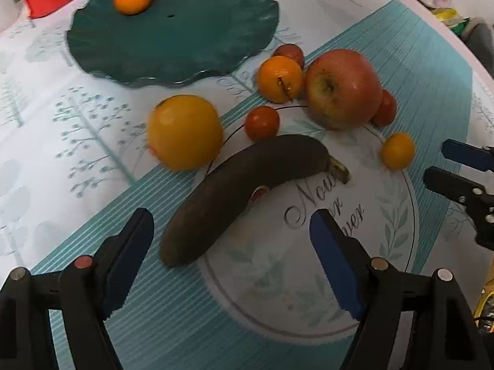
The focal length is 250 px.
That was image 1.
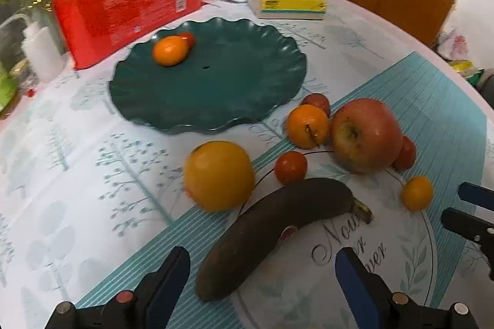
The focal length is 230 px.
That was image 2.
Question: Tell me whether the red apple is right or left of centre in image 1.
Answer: Right

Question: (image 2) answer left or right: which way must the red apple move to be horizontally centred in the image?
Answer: Left

